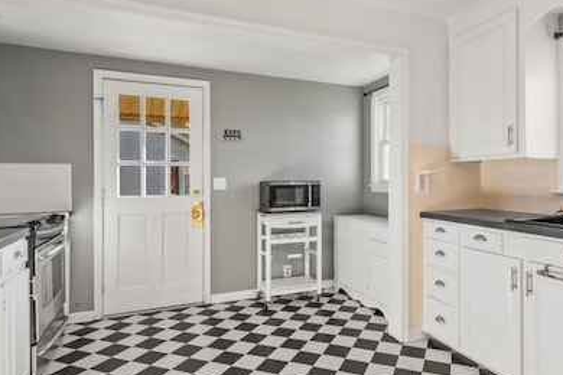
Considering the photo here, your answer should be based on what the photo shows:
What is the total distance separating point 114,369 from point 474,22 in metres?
3.27

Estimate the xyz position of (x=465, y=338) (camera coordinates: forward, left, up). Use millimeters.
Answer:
(2411, -1153, -940)

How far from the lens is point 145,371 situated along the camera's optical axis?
2.60m

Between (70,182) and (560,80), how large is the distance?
3776 millimetres

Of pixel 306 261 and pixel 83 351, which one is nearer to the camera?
pixel 83 351

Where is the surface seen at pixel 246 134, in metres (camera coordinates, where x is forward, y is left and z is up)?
(4.02, 0.32, 0.52)

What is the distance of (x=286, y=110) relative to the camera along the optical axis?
4.16 meters

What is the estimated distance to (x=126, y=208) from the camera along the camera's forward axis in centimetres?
370

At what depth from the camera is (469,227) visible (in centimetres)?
237

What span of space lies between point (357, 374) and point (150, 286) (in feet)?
6.90

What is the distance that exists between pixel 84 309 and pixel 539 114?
3767 mm

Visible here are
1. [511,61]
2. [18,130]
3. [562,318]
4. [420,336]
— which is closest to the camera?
[562,318]

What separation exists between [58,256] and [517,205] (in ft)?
10.6

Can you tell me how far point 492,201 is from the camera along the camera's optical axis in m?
2.96

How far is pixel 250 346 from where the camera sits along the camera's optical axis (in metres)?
2.89

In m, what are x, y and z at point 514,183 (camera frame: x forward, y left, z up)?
(2.79, -1.72, 0.03)

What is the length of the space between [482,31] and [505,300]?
1.76 metres

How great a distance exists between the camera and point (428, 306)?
2.75 m

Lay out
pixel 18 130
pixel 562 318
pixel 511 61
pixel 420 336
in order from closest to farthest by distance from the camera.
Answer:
pixel 562 318 → pixel 511 61 → pixel 420 336 → pixel 18 130

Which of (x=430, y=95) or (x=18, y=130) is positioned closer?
(x=430, y=95)

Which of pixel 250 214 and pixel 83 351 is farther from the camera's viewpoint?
pixel 250 214

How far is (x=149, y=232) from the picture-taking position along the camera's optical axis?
3757 mm

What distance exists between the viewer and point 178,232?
12.5ft
